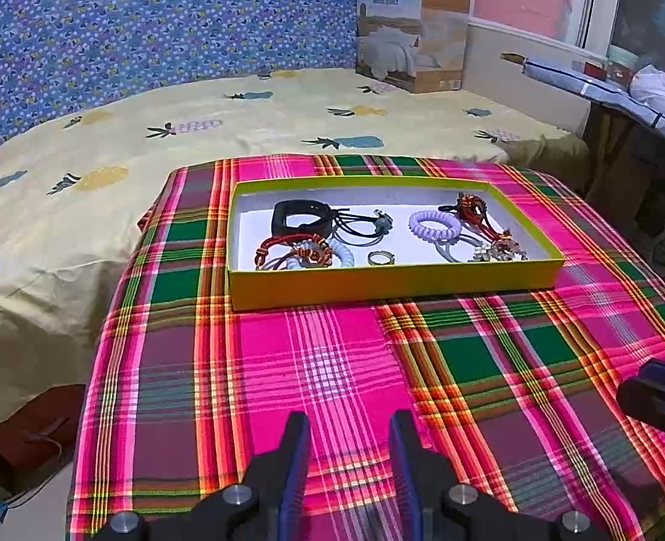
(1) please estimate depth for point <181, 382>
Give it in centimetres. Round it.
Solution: 21 cm
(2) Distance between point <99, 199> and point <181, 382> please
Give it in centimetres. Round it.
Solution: 50 cm
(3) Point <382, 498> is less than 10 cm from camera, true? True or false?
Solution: false
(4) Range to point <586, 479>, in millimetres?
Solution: 162 mm
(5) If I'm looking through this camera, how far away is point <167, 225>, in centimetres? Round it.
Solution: 35 cm
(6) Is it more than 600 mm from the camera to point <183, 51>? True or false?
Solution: true
